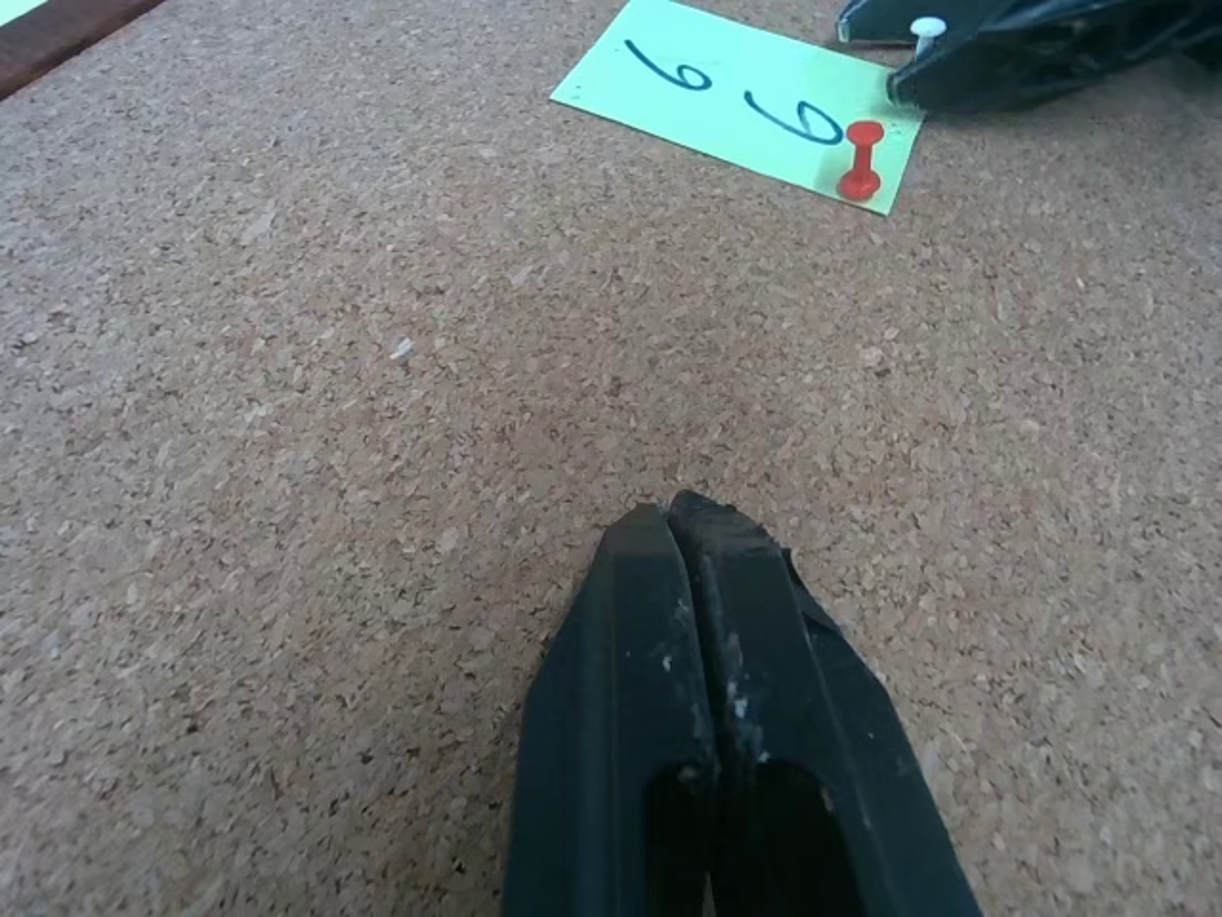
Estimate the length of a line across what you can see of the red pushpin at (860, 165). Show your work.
Physical size ≈ 1.5 cm
Edge pixels: (859, 201), (862, 121)
Size in pixels = sqrt((862 - 859)^2 + (201 - 121)^2) = 80 px
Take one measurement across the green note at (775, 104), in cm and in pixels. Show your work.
Physical size ≈ 7.5 cm
Edge pixels: (596, 45), (909, 149)
Size in pixels = sqrt((909 - 596)^2 + (149 - 45)^2) = 330 px
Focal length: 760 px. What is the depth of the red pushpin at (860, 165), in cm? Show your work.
Depth = focal length * physical size / size in pixels = 760 * 1.5 / 80 = 14.2 cm
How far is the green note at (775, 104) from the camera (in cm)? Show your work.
Depth = focal length * physical size / size in pixels = 760 * 7.5 / 330 = 17.3 cm
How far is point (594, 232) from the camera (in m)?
0.140
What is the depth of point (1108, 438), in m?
0.120
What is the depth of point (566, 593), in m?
0.101
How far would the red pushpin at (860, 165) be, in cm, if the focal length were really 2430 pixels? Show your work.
Depth = focal length * physical size / size in pixels = 2430 * 1.5 / 80 = 45.6 cm
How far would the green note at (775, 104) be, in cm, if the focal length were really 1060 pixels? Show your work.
Depth = focal length * physical size / size in pixels = 1060 * 7.5 / 330 = 24.1 cm
